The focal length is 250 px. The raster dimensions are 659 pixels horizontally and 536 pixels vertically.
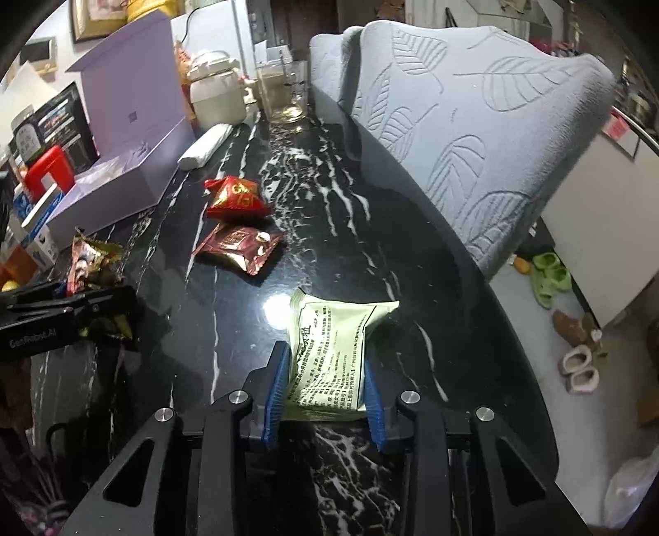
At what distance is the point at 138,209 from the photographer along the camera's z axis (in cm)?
24.1

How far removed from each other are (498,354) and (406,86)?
365 mm

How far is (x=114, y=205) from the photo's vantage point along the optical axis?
224mm

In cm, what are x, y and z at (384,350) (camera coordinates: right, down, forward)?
(3.3, 3.7, 13.0)

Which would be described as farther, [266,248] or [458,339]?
[266,248]

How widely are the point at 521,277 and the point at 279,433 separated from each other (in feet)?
4.46

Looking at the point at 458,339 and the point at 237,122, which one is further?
the point at 237,122

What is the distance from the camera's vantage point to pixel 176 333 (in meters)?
0.14

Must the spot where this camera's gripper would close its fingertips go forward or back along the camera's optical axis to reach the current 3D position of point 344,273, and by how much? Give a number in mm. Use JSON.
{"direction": "forward", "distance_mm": 34}

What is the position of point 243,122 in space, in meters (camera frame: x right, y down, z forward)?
(-0.154, -0.304, 0.399)

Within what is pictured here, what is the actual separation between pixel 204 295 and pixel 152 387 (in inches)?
2.87

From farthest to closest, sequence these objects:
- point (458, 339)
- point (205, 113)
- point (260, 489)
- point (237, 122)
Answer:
point (237, 122)
point (205, 113)
point (458, 339)
point (260, 489)

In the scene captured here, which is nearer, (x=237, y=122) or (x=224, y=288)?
(x=224, y=288)

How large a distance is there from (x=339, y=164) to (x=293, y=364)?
8.62 inches

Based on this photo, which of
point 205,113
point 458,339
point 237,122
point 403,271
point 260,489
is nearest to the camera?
point 260,489

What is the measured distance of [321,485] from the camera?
0.09 m

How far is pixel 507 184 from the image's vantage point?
0.16 meters

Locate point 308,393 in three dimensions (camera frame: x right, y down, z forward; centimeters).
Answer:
(-0.7, 5.0, 10.7)

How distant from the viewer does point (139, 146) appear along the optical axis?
338mm

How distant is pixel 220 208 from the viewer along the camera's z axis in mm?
174

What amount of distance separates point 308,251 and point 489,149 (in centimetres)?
19.3

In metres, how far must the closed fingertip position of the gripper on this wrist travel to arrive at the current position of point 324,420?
0.04

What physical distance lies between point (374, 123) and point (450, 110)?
0.584 ft

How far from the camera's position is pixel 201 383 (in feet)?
0.41

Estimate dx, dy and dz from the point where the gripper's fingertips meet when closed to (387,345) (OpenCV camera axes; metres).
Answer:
(0.033, -0.002, 0.003)

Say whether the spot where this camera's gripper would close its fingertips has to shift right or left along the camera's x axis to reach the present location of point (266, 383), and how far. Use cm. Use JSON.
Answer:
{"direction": "left", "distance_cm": 2.2}

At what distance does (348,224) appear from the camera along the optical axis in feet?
0.63
